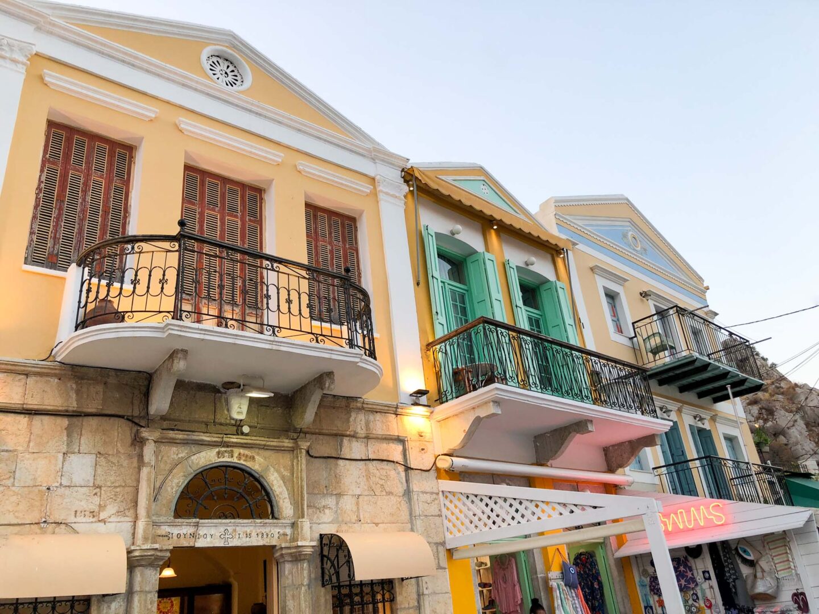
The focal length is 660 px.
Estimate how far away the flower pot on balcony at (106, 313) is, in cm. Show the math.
Endpoints: (84, 321), (123, 315)
Actual size ≈ 38.0 cm
Size in pixels = √((123 − 84)² + (321 − 315)²) = 39 px
Depth = focal length × actual size ÷ size in pixels = 660 × 38.0 ÷ 39 = 643.1 cm
